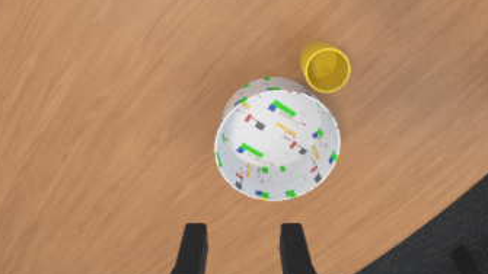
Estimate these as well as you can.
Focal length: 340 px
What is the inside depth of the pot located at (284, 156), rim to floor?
around 6.7 centimeters
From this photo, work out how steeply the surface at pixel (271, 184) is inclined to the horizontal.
around 84°
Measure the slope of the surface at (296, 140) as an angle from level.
around 0°
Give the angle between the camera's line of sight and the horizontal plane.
around 62°
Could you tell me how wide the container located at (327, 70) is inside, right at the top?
around 5.0 centimeters
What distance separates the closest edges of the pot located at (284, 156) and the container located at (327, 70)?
around 0.7 centimeters
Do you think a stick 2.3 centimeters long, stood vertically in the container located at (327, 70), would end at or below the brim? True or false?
true
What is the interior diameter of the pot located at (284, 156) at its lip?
around 14.9 centimeters
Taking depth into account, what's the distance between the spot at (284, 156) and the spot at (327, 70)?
around 13.9 centimeters
